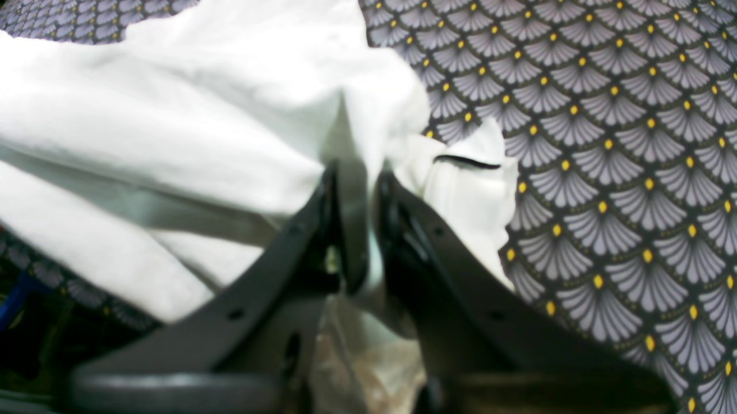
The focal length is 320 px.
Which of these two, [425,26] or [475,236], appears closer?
[475,236]

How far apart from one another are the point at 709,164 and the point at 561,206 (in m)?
0.081

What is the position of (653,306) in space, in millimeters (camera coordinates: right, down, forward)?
(129, 45, 141)

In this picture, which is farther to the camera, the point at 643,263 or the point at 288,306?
the point at 643,263

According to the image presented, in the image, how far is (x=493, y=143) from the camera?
18.7 cm

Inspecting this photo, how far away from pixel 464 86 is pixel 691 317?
168mm

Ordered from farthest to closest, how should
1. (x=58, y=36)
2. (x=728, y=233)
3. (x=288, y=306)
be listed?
(x=58, y=36) → (x=728, y=233) → (x=288, y=306)

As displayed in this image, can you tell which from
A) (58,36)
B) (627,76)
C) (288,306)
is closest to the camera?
(288,306)

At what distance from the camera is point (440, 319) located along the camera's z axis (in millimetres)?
71

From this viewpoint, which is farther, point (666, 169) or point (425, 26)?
point (425, 26)

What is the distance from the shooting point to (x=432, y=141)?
0.630 feet

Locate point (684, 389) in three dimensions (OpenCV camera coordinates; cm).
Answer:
(13.0, 7.5, 12.8)

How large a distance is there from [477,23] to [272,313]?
0.250 m

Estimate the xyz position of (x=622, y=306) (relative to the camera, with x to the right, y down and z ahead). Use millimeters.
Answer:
(116, 45, 143)

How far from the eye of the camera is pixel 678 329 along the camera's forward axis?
136mm

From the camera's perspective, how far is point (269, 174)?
0.136 metres

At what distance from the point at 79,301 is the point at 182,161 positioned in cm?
12.4

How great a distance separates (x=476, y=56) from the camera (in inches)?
8.56

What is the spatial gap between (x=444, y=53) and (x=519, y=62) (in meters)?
0.051

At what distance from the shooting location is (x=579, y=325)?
0.143m

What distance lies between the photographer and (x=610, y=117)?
0.602ft

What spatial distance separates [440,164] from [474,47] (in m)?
0.109

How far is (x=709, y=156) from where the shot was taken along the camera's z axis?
0.165m
